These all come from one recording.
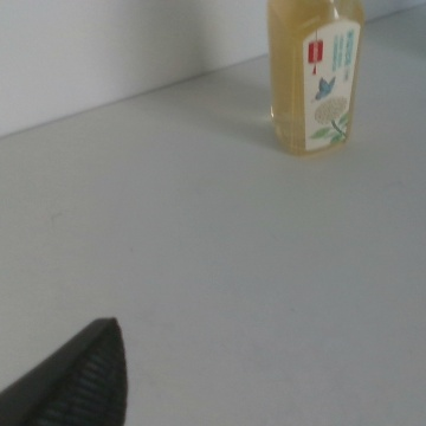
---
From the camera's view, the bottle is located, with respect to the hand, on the right.
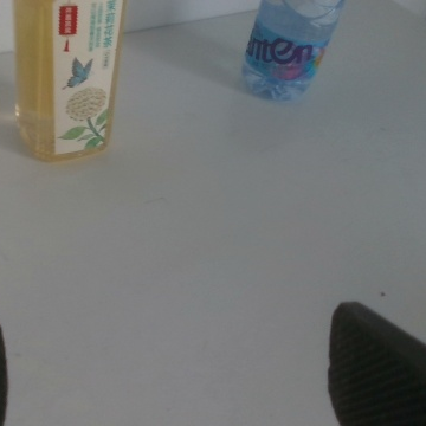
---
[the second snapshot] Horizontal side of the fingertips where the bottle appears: left
